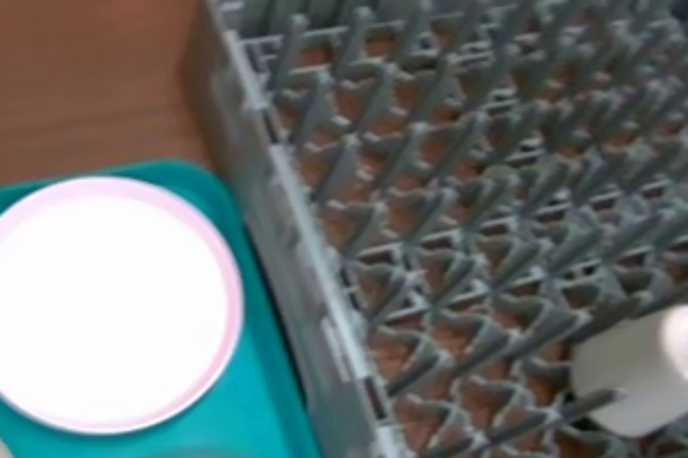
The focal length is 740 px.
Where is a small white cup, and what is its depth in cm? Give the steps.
Position in the image: (670, 357)
Opposite edges: (636, 320), (682, 413)
Span in the image = √((682 - 636)² + (413 - 320)²) = 104 px
Real span ≈ 6.4 cm
Depth = focal length · real span / span in the image = 740 · 6.4 / 104 = 45.5 cm
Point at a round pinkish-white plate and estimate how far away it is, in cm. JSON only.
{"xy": [105, 323], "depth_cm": 50.8}
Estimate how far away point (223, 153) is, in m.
0.551
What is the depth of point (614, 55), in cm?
67.4
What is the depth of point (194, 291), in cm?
52.7
